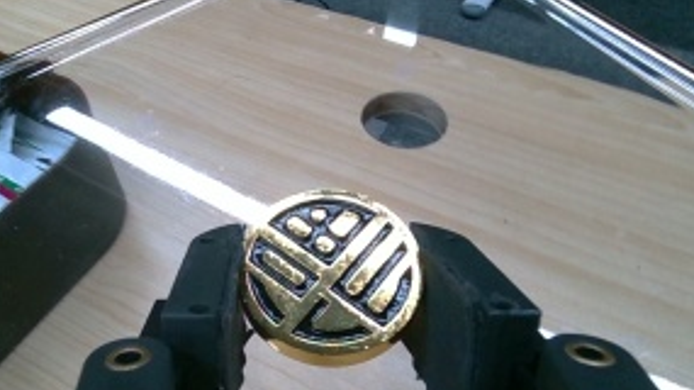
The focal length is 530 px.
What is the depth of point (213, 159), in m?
0.297
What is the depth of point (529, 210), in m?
0.265
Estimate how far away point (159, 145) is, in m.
0.306
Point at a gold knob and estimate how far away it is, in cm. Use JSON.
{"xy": [332, 281], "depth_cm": 9.2}
